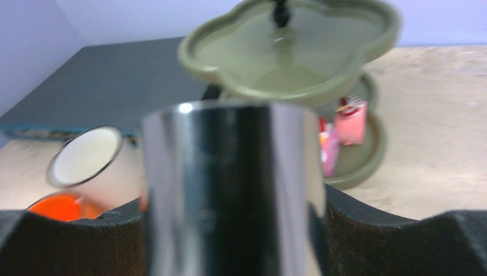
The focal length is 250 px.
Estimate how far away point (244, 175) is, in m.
0.07
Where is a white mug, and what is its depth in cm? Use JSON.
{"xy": [95, 169], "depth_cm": 29.4}
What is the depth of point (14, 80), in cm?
56.1
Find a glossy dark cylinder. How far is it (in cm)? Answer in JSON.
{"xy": [235, 188], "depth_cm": 7.0}
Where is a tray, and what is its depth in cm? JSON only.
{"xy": [294, 63], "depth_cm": 25.1}
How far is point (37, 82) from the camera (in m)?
0.60
